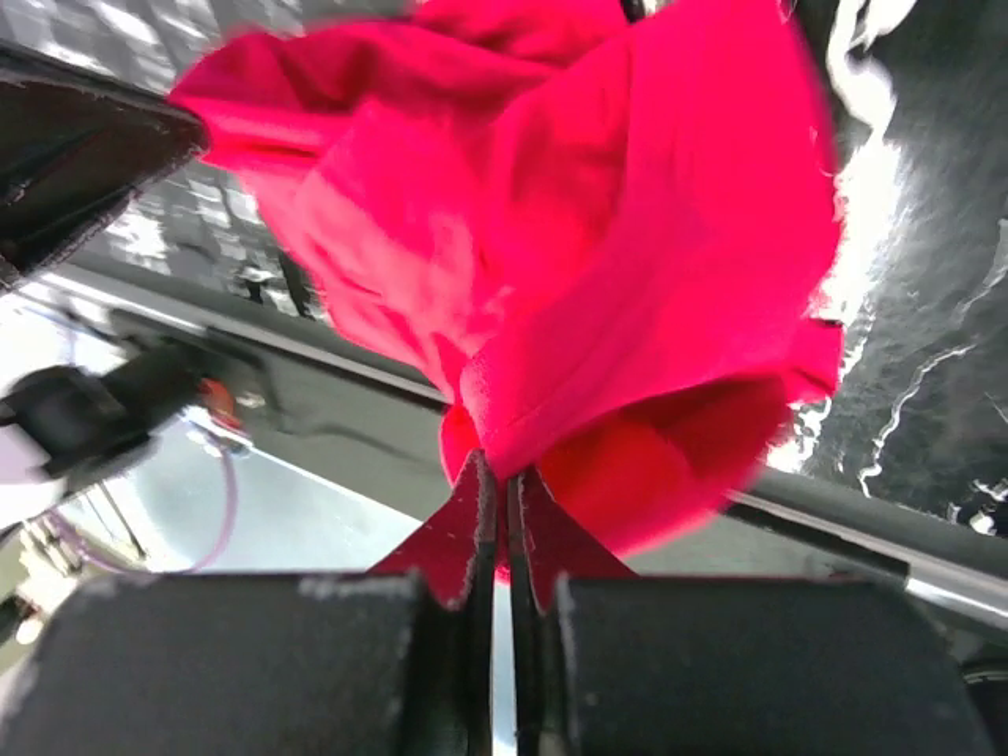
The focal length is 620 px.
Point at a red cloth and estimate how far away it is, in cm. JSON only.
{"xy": [558, 205], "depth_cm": 23.7}
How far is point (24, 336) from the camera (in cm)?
69.4
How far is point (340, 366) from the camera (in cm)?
44.7
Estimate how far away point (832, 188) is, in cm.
22.9
